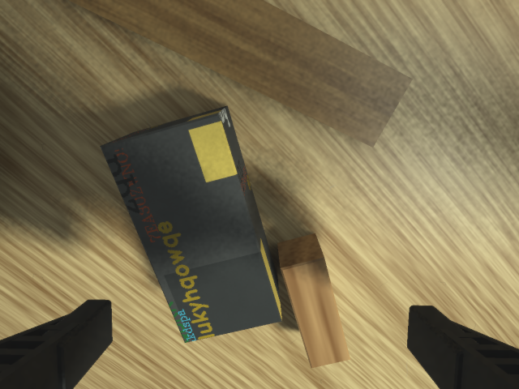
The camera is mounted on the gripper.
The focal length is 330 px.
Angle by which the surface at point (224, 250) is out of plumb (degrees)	90
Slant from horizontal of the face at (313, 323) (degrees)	0
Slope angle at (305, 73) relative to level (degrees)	0
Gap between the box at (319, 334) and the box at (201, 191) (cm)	0.5
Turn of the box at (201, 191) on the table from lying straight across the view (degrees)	75
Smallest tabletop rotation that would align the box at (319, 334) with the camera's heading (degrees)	16
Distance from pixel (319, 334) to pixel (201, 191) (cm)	9.3
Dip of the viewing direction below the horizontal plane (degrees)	71
